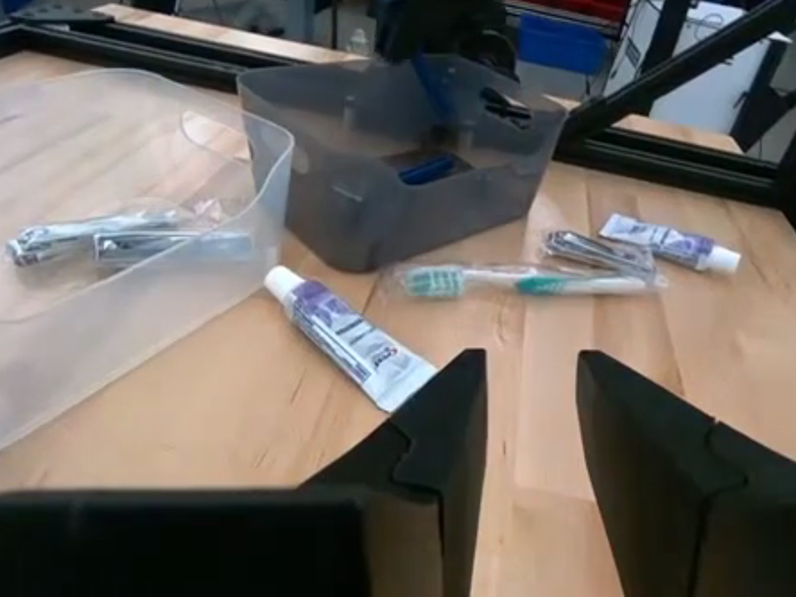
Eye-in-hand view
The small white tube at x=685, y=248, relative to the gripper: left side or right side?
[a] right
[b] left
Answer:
a
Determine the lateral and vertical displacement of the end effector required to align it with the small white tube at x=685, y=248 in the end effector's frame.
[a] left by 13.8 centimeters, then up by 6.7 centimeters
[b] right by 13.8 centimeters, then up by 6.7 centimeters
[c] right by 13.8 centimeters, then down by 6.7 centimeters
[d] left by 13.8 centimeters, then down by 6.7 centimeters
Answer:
c
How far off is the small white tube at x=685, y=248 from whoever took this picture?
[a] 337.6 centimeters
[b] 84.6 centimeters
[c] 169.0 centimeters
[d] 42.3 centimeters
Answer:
d
